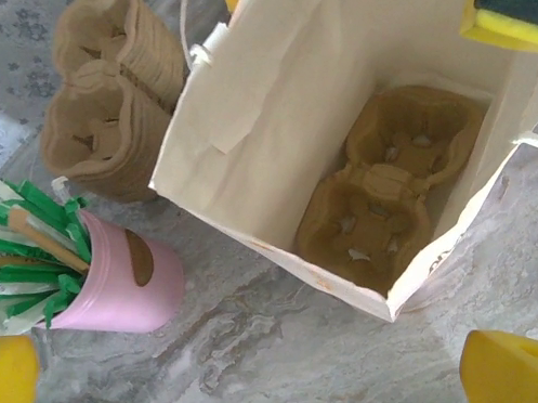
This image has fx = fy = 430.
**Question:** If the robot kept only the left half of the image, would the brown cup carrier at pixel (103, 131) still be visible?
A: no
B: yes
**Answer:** B

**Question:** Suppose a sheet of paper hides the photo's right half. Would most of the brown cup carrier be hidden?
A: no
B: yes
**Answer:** A

